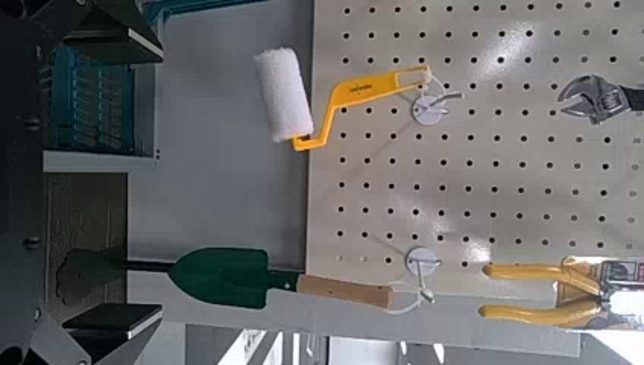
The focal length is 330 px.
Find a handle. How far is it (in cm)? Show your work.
Position in the image: (359, 292)
Edges: (296, 284), (391, 298)
Size in pixels = √((391 − 296)² + (298 − 284)²) = 96 px
Real size ≈ 8.7 cm
Depth = focal length × real size ÷ size in pixels = 330 × 8.7 ÷ 96 = 29.9 cm
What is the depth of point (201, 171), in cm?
43.9
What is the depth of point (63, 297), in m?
0.369
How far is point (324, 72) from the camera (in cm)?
38.6
